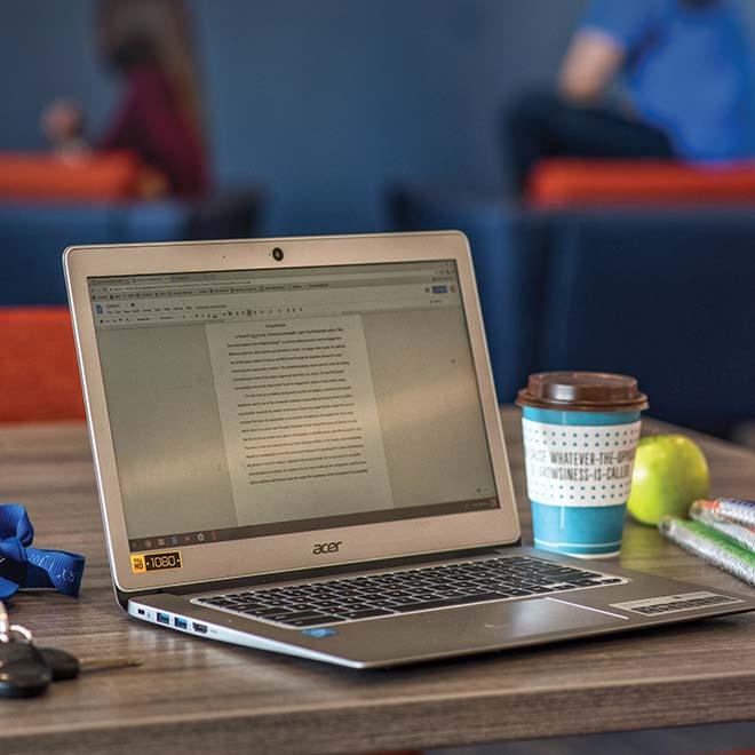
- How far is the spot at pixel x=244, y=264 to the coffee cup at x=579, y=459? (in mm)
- 261 millimeters.
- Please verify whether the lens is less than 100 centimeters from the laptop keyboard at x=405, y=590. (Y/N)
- N.
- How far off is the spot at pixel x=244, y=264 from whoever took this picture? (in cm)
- 147.8 centimeters.
